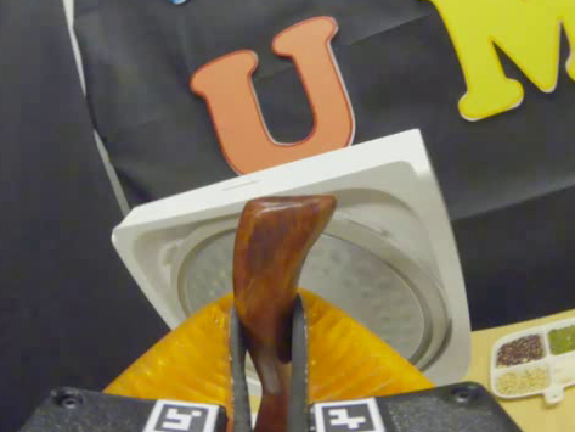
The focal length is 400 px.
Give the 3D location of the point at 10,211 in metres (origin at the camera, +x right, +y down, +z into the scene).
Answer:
(-0.632, 0.022, 0.736)

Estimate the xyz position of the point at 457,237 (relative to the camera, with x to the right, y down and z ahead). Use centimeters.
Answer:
(29.5, 5.4, 63.5)

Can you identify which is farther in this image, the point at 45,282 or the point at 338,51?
the point at 45,282

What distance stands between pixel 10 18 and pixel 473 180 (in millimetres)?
1103

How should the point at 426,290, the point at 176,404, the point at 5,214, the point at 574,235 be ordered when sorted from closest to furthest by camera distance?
1. the point at 176,404
2. the point at 426,290
3. the point at 574,235
4. the point at 5,214

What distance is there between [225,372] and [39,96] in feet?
2.92

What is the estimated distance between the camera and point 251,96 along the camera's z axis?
71.7 centimetres

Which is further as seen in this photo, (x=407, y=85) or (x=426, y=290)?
(x=407, y=85)

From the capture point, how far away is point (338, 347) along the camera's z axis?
0.360ft

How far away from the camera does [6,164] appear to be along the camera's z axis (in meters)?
0.72

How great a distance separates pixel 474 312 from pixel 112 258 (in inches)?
28.48

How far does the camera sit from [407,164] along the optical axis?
178 mm

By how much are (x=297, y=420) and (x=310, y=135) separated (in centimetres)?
66.0

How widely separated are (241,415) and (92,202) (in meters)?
0.82

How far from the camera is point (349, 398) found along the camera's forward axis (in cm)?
8.6

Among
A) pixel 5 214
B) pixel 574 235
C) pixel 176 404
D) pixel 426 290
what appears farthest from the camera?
pixel 5 214

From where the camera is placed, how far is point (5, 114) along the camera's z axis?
2.304ft

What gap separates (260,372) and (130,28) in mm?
942

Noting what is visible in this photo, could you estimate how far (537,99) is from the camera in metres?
0.53

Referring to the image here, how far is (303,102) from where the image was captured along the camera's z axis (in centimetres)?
68.4

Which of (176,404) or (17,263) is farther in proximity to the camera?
(17,263)

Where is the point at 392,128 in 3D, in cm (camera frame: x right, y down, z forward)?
(18.0, -16.2, 62.9)

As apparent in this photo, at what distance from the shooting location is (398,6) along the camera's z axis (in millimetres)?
556
